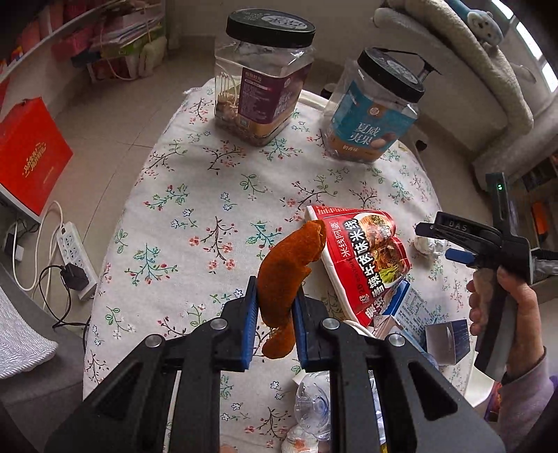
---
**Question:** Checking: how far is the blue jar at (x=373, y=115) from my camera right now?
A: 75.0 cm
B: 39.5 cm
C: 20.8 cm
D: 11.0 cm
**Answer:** C

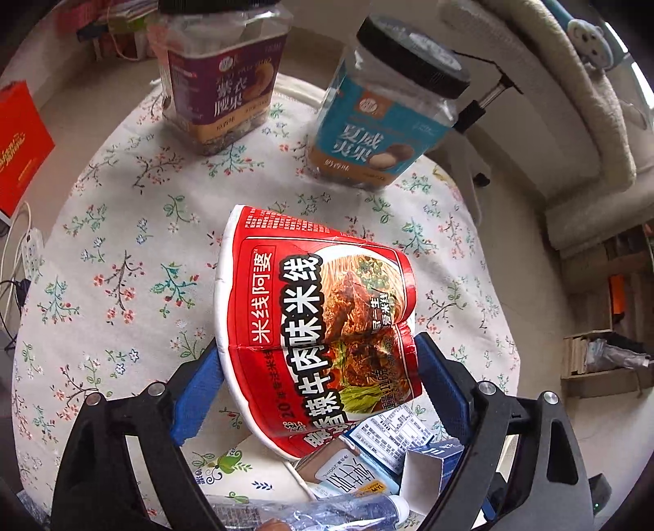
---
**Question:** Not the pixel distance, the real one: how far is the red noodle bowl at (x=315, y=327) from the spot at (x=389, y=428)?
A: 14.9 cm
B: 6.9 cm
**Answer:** A

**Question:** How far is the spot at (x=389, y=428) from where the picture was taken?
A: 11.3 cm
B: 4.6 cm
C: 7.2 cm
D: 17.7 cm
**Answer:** D

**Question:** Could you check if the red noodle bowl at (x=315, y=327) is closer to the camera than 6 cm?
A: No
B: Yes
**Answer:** A

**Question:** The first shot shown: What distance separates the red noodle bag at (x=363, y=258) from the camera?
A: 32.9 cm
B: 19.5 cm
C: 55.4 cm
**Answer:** B

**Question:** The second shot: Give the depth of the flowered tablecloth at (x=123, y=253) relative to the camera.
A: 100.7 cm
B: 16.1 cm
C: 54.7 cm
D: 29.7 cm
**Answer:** B

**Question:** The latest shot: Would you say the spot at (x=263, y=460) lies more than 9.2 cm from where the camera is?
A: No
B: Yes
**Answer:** B

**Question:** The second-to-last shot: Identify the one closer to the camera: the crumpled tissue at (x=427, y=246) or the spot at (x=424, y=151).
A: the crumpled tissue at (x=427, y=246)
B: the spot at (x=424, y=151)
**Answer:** A

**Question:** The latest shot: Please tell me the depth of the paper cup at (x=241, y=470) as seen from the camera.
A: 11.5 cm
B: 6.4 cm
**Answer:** A

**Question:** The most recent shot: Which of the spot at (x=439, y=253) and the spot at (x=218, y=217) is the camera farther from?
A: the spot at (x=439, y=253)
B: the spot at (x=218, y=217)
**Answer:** A

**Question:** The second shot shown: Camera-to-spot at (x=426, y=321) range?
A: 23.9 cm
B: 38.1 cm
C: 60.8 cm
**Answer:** A

